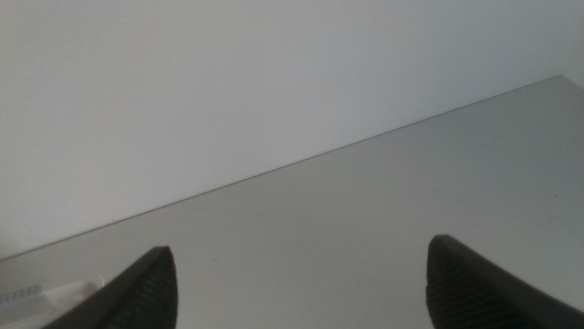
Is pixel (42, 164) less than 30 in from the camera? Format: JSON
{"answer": true}
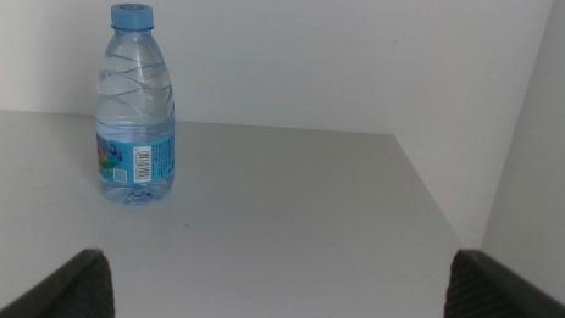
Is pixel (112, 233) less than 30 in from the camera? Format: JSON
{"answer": true}
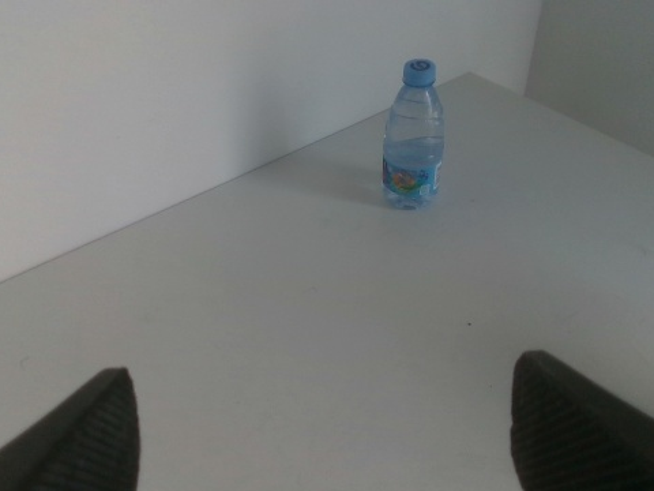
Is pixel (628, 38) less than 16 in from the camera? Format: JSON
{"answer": false}
